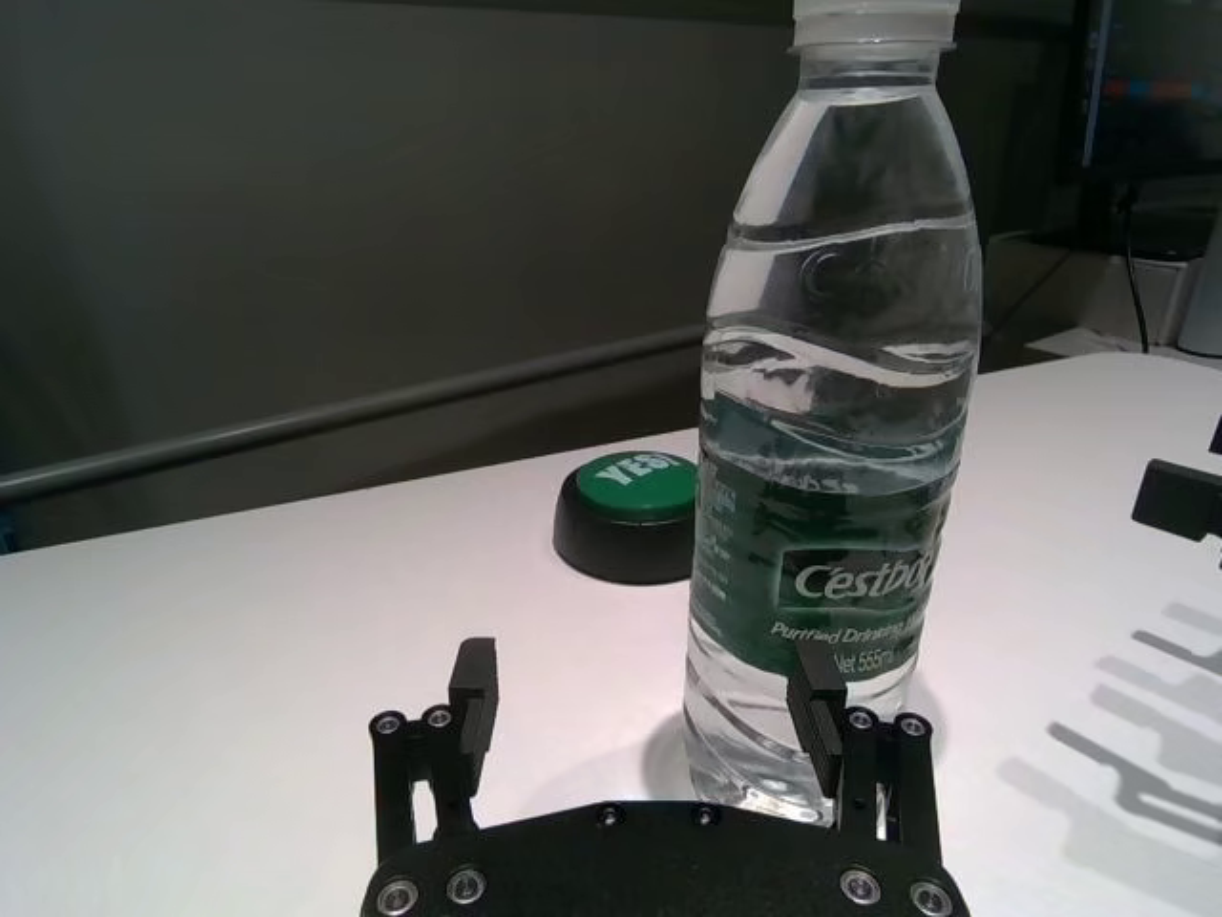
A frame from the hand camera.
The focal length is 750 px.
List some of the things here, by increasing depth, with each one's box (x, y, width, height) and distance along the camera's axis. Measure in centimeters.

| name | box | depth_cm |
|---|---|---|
| clear plastic water bottle | [685, 0, 296, 821] | 15.6 |
| green and black button | [554, 451, 143, 134] | 34.6 |
| black computer monitor | [1065, 0, 157, 181] | 87.6 |

